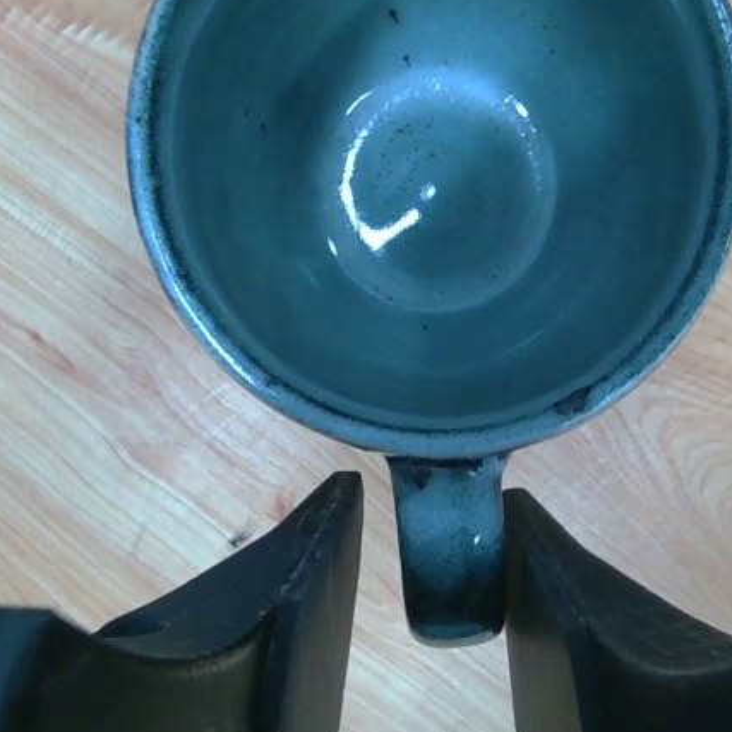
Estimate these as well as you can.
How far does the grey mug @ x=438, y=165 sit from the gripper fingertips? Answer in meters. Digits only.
0.064
